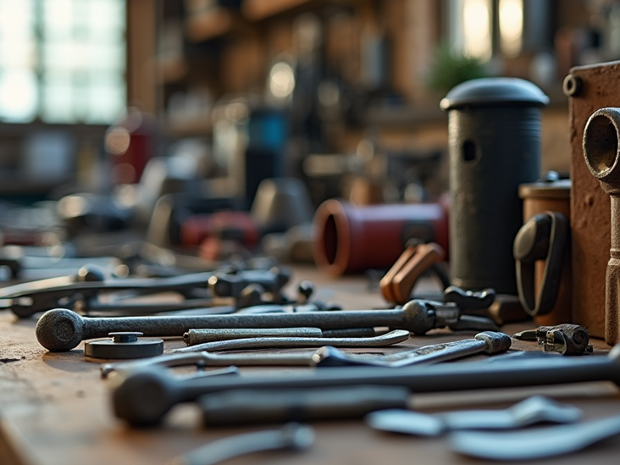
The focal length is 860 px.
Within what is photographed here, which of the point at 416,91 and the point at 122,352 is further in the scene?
the point at 416,91

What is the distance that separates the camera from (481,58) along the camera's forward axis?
3.02 metres

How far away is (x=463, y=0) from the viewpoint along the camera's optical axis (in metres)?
3.41

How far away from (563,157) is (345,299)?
150 cm

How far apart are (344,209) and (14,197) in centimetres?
402

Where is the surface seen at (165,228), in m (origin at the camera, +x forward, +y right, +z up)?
(2.32, -0.39, 0.01)

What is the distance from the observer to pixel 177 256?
205 cm

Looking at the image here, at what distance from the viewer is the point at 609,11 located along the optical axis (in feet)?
8.25

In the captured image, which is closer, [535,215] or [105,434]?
[105,434]

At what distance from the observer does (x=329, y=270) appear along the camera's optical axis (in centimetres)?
171

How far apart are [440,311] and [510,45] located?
219 centimetres

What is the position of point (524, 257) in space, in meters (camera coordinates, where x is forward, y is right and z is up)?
(1.06, 0.26, -0.03)

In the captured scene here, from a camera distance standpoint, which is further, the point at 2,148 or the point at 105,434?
the point at 2,148

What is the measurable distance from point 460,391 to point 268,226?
160 centimetres

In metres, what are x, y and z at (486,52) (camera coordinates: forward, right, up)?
(3.23, 0.65, 0.67)

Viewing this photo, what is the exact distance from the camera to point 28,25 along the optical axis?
663 centimetres

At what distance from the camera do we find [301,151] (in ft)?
11.1

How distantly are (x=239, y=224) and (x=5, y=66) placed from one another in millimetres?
5035

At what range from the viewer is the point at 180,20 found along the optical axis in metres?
6.47

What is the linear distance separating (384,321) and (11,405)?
453 mm

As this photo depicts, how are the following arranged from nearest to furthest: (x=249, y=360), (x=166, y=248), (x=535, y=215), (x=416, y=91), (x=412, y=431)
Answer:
(x=412, y=431)
(x=249, y=360)
(x=535, y=215)
(x=166, y=248)
(x=416, y=91)

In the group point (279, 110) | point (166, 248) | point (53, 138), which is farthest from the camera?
point (53, 138)

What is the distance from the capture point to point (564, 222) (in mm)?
1043
